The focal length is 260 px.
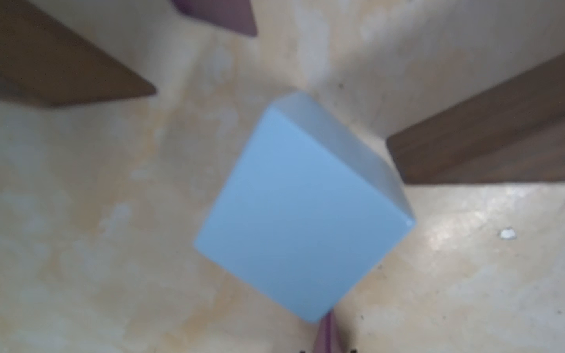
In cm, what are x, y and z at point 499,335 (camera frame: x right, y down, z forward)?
(7.2, 4.9, 7.2)

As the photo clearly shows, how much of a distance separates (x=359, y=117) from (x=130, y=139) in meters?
0.06

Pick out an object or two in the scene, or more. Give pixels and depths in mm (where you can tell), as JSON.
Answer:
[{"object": "light-blue cube", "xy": [301, 208]}, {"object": "purple wedge", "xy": [327, 341], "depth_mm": 72}]

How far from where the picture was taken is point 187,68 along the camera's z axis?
0.07m

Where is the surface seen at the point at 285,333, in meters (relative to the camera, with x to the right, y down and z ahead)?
(0.001, 0.054, 0.091)

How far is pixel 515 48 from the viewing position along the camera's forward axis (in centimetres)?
5.1

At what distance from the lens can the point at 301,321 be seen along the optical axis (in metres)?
0.09

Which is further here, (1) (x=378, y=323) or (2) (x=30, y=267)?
(2) (x=30, y=267)

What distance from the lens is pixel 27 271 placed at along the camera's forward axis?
0.11 m

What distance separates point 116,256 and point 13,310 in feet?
0.21

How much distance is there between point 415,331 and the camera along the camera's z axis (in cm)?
7.9

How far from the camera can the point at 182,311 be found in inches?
3.88

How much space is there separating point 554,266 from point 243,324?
100 mm

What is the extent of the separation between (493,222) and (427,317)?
35 mm

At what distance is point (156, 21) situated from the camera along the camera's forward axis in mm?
67

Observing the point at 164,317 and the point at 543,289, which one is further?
the point at 164,317

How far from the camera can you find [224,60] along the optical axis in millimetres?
67
